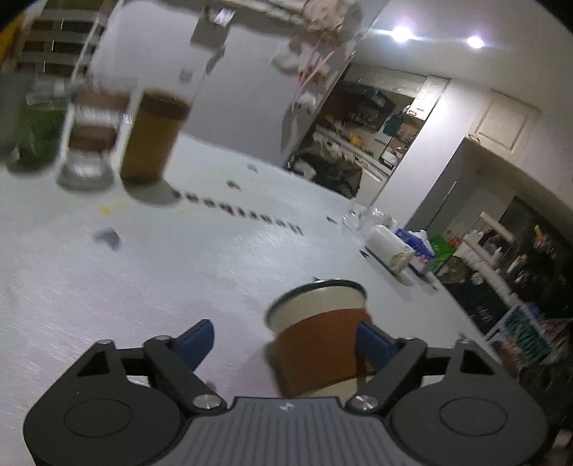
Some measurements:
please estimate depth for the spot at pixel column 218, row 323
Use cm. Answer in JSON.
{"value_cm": 20.5}
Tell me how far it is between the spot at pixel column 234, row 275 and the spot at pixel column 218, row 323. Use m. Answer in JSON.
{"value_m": 0.068}
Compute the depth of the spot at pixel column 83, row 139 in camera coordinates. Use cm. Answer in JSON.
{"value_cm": 22.9}
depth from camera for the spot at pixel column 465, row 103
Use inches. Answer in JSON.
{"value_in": 55.3}
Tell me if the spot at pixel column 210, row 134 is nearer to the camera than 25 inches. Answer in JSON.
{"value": false}
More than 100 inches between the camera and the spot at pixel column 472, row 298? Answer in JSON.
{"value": false}
